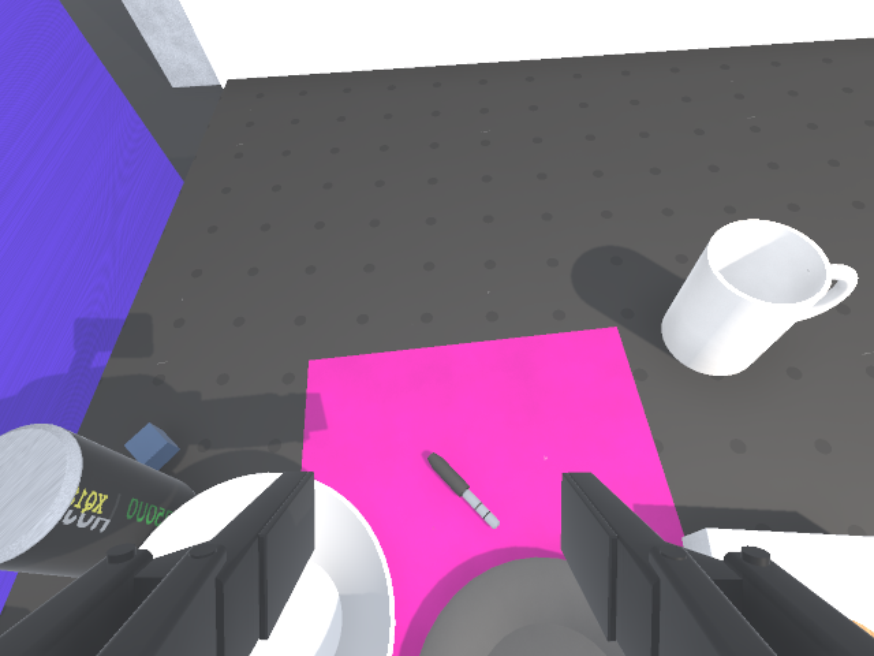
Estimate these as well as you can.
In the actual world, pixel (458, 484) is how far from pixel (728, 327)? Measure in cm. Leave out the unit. 20.1
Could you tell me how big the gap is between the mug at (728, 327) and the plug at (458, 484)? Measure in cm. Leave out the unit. 18.1
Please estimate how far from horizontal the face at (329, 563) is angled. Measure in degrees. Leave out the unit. 52
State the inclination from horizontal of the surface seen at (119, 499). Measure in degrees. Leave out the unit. 90
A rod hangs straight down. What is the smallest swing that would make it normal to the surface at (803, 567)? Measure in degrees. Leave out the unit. 0
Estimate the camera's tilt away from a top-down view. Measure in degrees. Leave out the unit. 31
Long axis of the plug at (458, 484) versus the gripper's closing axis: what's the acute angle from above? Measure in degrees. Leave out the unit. 47
